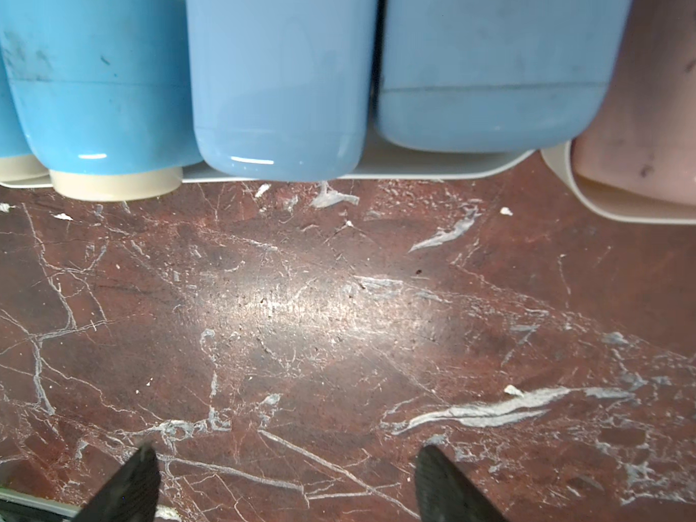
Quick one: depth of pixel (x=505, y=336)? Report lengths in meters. 0.208 meters
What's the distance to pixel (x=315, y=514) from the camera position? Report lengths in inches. 10.8 inches
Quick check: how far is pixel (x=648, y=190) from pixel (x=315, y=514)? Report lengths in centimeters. 28.8 centimeters
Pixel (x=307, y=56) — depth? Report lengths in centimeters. 9.2 centimeters
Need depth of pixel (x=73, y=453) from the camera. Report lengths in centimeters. 28.3 centimeters
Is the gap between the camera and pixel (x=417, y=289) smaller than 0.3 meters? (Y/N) Y
